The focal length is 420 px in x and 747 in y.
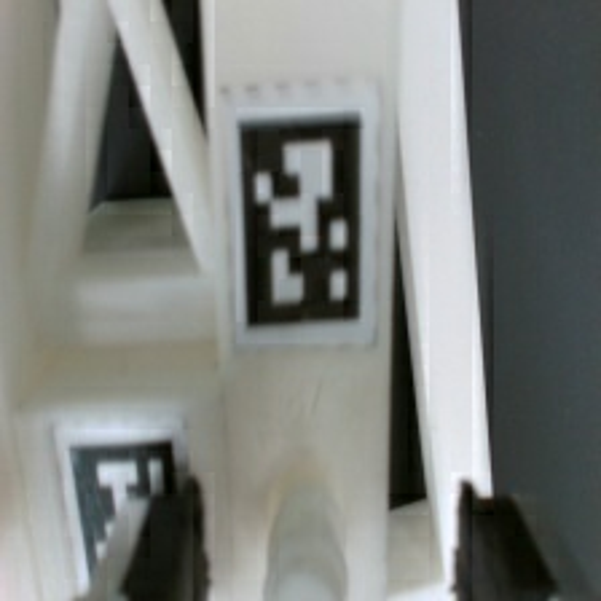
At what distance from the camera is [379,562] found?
81 millimetres

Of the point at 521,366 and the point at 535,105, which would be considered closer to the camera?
the point at 535,105

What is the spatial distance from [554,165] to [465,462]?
0.07 metres

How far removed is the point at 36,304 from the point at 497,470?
0.18m

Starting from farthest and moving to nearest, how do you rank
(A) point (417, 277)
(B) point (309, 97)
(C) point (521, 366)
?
(C) point (521, 366), (A) point (417, 277), (B) point (309, 97)

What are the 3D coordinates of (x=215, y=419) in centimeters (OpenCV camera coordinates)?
(-1.6, 1.3, 7.7)

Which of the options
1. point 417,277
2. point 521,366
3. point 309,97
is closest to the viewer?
point 309,97

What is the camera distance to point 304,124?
7.1 cm

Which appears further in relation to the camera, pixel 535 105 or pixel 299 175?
pixel 535 105

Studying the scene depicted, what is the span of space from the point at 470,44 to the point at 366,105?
10.5cm

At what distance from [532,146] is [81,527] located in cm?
16.4

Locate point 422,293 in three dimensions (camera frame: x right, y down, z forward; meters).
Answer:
(0.042, 0.000, 0.150)

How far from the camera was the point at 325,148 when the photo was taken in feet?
0.23

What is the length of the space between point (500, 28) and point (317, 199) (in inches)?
4.62

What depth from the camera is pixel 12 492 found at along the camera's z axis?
8.2cm

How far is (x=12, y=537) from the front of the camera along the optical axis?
0.08m

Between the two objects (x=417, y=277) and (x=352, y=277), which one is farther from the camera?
(x=417, y=277)

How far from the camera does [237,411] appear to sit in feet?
0.25

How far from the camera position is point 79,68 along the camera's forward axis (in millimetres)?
81

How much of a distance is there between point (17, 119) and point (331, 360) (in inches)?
2.59

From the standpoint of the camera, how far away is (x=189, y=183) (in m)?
0.08

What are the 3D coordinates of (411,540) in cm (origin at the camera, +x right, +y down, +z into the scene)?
(4.5, 5.8, 18.0)

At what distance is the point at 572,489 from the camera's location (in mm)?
192
